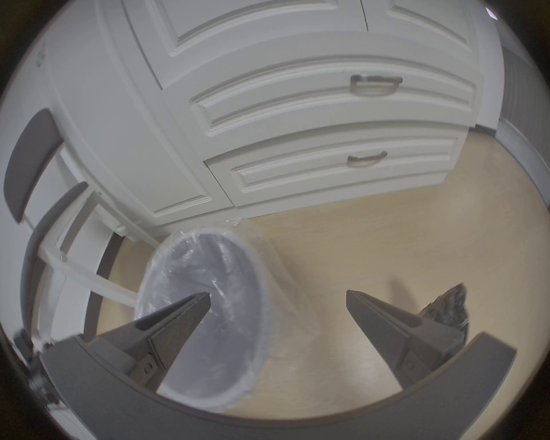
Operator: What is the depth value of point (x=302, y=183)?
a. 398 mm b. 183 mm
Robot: a.
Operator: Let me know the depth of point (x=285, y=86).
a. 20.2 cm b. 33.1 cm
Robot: a.
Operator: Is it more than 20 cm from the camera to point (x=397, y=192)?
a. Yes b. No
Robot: a.
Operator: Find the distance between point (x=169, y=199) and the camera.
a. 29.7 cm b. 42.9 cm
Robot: b.
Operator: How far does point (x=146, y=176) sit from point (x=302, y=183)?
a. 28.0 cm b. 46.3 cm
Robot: b.
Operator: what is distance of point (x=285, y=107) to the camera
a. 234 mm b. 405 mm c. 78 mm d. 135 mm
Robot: a.
